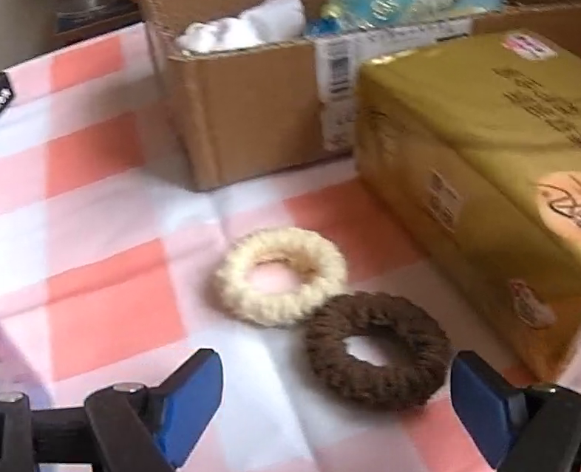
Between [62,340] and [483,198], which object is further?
[62,340]

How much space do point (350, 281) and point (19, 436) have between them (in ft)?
0.475

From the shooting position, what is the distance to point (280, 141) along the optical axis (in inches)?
9.45

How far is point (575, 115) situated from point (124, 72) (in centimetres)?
28.0

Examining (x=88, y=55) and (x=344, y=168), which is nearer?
(x=344, y=168)

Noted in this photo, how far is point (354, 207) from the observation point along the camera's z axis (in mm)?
235

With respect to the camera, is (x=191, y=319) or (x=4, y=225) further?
(x=4, y=225)

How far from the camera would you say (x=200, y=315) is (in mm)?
202

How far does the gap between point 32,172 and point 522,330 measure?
25.5 cm

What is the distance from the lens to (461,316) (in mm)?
189

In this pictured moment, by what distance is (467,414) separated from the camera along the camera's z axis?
0.124 m

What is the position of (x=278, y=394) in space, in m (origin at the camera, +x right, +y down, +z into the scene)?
(-0.004, 0.052, 0.176)

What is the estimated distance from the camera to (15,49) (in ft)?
3.499

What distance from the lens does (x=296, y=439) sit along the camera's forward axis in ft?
0.539

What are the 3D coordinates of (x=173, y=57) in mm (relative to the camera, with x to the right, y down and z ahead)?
(-46, -68, 201)

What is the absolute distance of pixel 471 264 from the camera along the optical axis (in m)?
0.179

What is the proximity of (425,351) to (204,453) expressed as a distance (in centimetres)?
7.8
